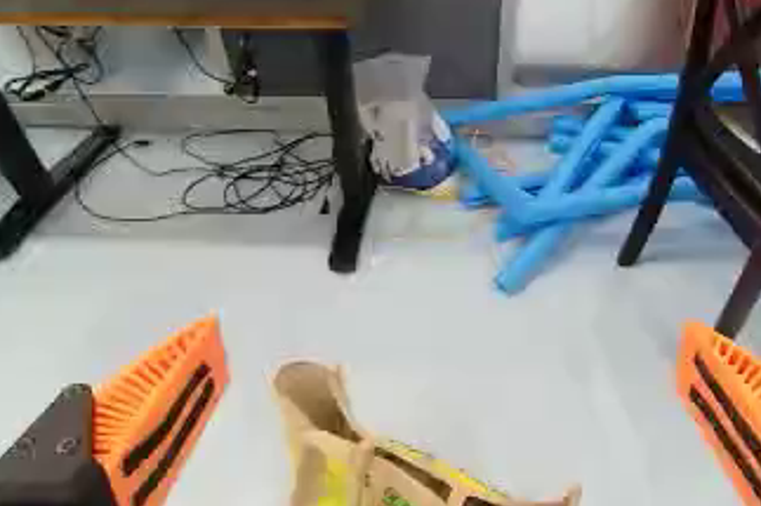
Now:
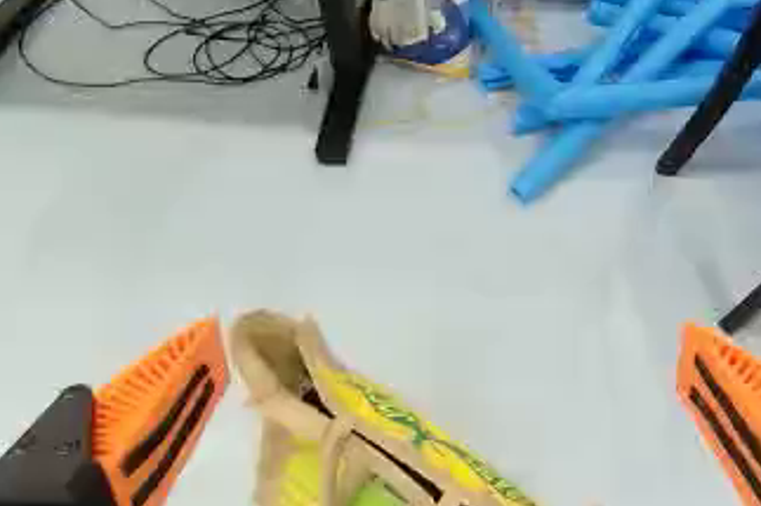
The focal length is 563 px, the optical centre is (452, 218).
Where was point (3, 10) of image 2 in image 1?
[66, 163]
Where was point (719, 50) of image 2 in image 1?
[652, 164]
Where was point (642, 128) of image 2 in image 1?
[601, 231]
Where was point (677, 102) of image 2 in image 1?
[625, 204]
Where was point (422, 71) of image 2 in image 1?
[416, 195]
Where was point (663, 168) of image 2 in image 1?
[621, 261]
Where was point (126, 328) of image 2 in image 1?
hidden
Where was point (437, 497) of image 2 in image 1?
[446, 495]
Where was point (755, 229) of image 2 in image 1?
[705, 306]
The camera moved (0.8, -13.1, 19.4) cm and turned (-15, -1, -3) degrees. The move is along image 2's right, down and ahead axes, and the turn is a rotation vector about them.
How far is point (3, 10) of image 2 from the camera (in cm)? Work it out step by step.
Same point in image 1: (66, 163)
Lens distortion: small
With the camera's turn undone = (66, 163) rotated by (15, 1, 3) degrees = (62, -13)
Shift in x = 62 - 3 = 59 px
Pixels from centre = 62 - 452 = -390 px
Depth = (focal length * move right - pixels from centre * move ahead) / shift = (563 * 0.8 - (-390) * 19.4) / 59 = (450.4 - (-7566)) / 59 = 8016.4 / 59 = 135.9 cm
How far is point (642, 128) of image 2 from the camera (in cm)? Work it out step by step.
Same point in image 1: (601, 231)
Lens distortion: small
With the camera's turn undone = (601, 231) rotated by (15, 1, 3) degrees = (619, 89)
Shift in y = 89 - 128 = -39 px
Pixels from centre = 89 - 218 = -129 px
Depth = (focal length * move down - pixels from centre * move ahead) / shift = (563 * (-13.1) - (-129) * 19.4) / (-39) = (-7375.3 - (-2502.6)) / (-39) = -4872.7 / (-39) = 124.9 cm
